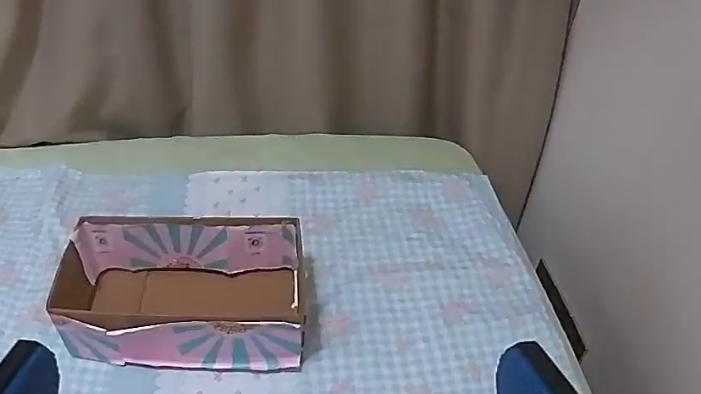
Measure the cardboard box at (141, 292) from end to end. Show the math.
Actual size ≈ 34.5 cm
Opposite edges: (50, 292), (302, 294)
Size in the image = sqrt((302 - 50)^2 + (294 - 292)^2) = 252 px
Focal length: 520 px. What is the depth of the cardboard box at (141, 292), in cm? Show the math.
Depth = focal length * actual size / size in the image = 520 * 34.5 / 252 = 71.2 cm
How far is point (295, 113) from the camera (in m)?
1.09
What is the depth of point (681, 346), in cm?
55.5
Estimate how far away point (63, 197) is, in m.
0.89
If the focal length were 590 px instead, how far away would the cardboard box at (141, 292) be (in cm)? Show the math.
Depth = focal length * actual size / size in the image = 590 * 34.5 / 252 = 80.8 cm
